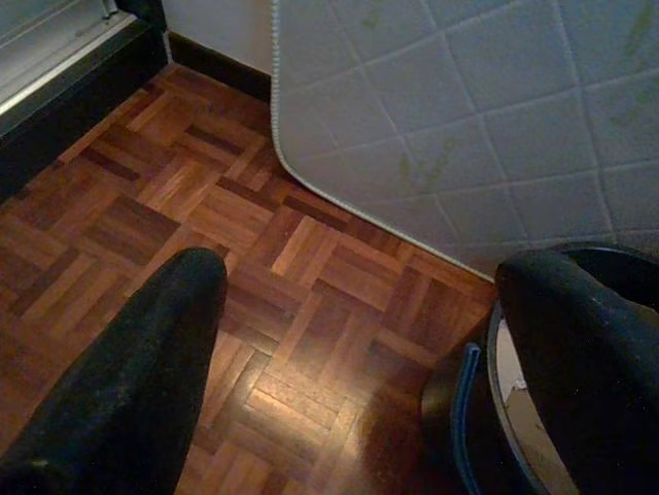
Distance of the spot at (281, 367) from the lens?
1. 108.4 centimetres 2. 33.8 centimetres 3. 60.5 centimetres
3
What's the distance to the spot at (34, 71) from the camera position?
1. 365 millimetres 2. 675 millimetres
2
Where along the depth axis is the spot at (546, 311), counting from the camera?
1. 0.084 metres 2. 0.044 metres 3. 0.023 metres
1
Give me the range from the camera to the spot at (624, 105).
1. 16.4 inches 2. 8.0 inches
1
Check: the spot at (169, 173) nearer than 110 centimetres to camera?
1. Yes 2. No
1
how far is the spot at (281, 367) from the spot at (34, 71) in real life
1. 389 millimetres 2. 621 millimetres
2
